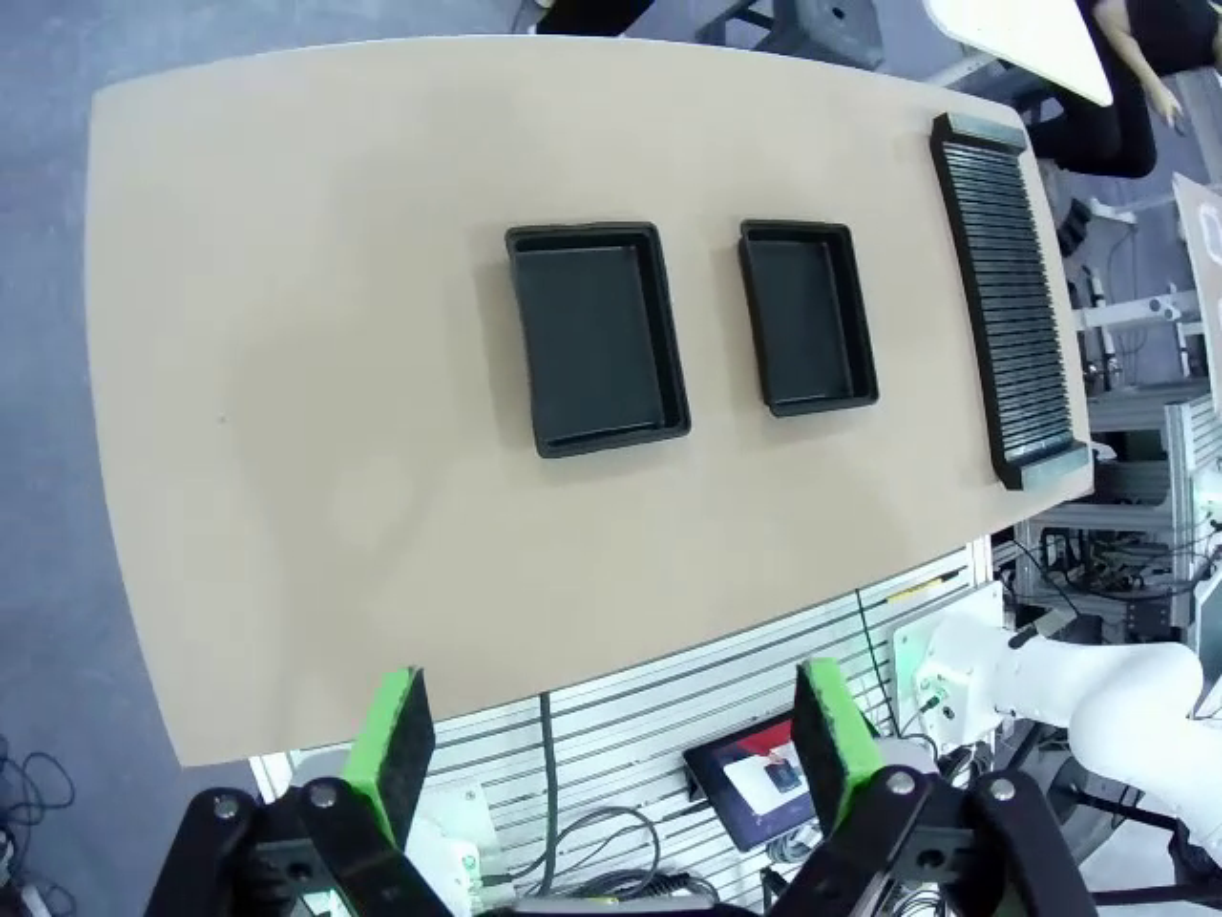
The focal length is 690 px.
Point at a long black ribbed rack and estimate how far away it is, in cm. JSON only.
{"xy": [1033, 444], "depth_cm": 77.8}
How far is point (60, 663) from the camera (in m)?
1.073
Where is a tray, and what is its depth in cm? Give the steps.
Location: (592, 291)
Edge pixels: (525, 344), (670, 320)
Size in pixels = √((670 - 525)² + (344 - 320)²) = 147 px
Real size ≈ 12.8 cm
Distance = focal length · real size / size in pixels = 690 · 12.8 / 147 = 60.1 cm
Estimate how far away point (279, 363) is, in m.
0.494
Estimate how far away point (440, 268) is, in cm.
54.0
